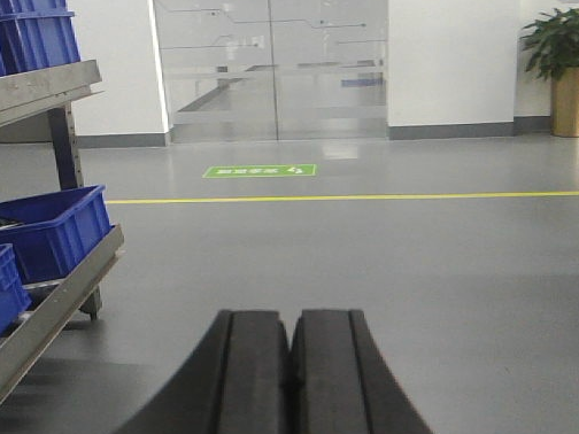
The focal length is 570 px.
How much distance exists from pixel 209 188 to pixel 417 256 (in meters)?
1.478

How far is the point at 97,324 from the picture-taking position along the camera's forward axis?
1990 mm

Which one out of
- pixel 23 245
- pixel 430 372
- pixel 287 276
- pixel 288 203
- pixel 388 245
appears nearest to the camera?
pixel 23 245

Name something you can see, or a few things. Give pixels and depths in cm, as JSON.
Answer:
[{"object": "grey floor", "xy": [476, 312], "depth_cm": 193.7}, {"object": "metal rack", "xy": [5, 102], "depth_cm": 118.8}, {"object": "potted plant", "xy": [569, 60], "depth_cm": 392.9}, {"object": "green floor sign", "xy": [257, 169], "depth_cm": 375.0}]

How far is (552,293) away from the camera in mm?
2029

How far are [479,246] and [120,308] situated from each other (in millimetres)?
1478

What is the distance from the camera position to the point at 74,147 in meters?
1.854

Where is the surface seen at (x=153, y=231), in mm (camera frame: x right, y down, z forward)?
(-670, 70, 2792)

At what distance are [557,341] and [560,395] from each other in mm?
263

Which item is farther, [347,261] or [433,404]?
[347,261]

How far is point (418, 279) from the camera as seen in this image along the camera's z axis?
2171 millimetres

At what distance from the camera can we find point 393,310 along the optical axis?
77.60 inches

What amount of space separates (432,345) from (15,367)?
116.2 cm

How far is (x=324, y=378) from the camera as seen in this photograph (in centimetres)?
9.7

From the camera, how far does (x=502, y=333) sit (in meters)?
1.811

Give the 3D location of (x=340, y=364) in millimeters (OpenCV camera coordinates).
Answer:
(9, 26, 101)

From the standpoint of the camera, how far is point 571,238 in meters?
2.459

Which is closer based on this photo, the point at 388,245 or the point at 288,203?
the point at 388,245
